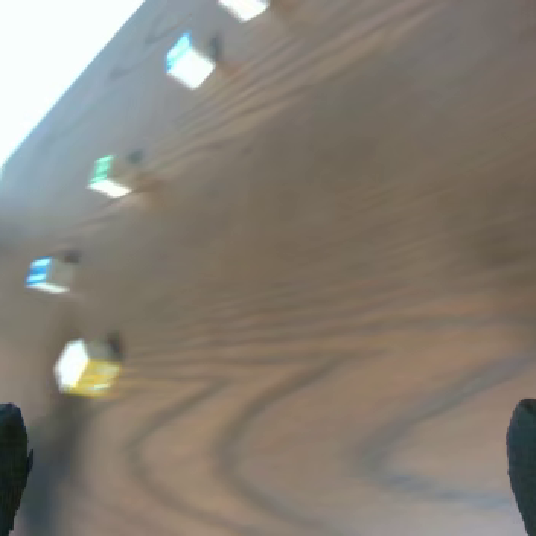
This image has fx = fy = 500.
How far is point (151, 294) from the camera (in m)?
0.38
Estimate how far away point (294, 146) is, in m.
0.31
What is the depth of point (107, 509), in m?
0.34
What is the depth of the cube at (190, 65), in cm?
40.0
